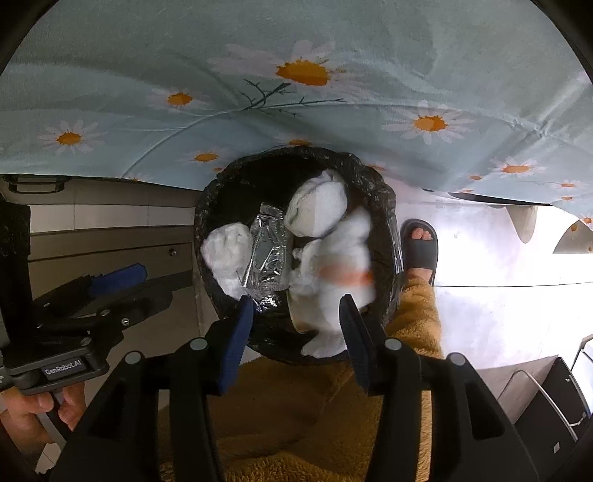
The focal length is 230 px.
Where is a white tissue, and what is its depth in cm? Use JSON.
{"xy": [318, 204], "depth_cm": 22.0}
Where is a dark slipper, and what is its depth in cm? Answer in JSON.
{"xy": [421, 253], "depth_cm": 59.9}
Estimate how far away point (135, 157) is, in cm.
18.0
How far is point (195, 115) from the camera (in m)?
0.142
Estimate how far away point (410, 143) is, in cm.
15.6
